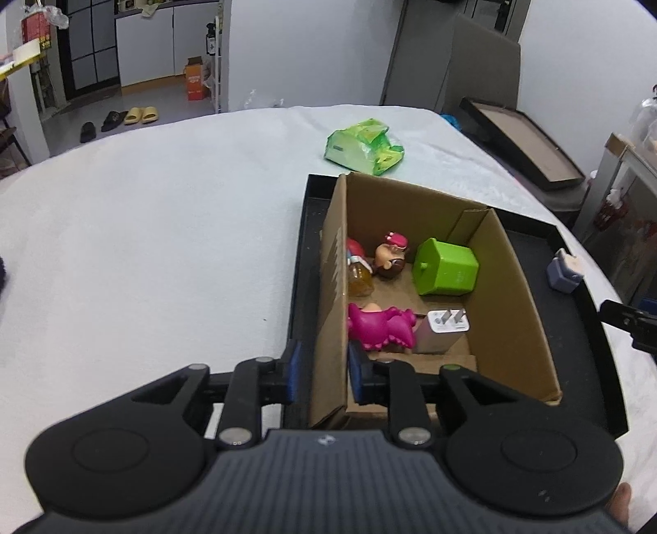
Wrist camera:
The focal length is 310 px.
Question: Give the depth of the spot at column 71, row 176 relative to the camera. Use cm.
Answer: 37.6 centimetres

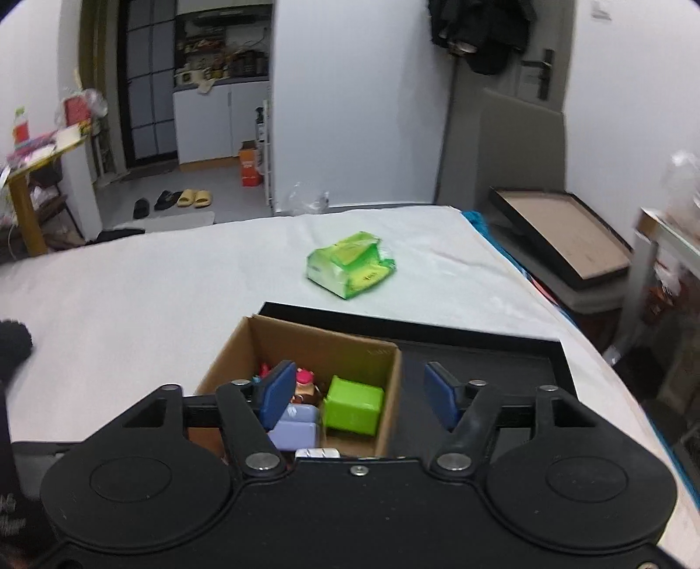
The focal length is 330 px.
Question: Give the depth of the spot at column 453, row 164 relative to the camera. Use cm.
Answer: 160.4 centimetres

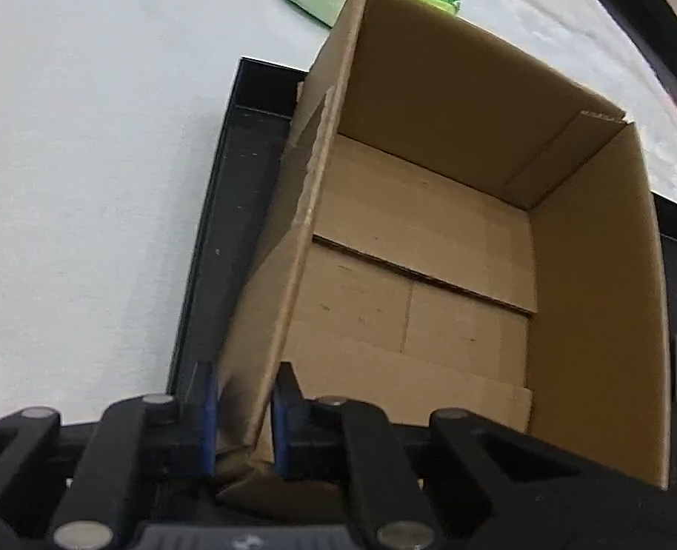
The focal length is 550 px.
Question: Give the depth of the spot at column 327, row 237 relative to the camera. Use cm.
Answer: 25.1 centimetres

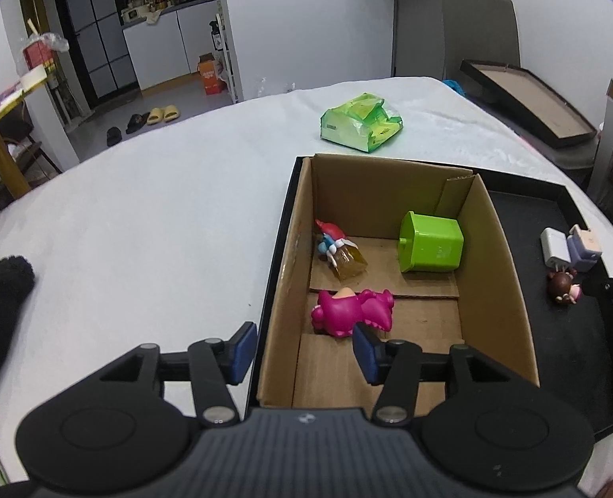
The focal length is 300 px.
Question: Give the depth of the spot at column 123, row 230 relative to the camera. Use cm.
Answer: 35.5 centimetres

